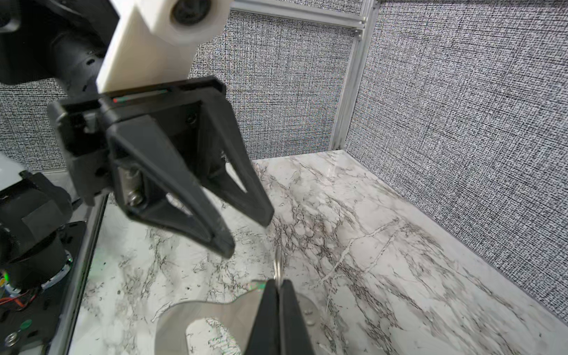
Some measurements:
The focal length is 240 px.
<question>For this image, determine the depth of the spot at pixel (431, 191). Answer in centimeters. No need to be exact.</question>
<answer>Approximately 63 centimeters.</answer>
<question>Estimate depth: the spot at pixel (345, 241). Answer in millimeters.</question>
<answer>Around 502 millimeters.</answer>
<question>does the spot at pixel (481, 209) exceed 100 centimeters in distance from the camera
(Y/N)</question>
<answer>N</answer>
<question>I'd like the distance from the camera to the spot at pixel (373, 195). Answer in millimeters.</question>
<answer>Estimated at 646 millimeters.</answer>
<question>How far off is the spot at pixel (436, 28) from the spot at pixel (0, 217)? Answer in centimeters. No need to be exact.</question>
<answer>Looks like 83 centimeters.</answer>
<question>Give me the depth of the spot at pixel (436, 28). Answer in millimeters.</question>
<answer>Maybe 550 millimeters.</answer>
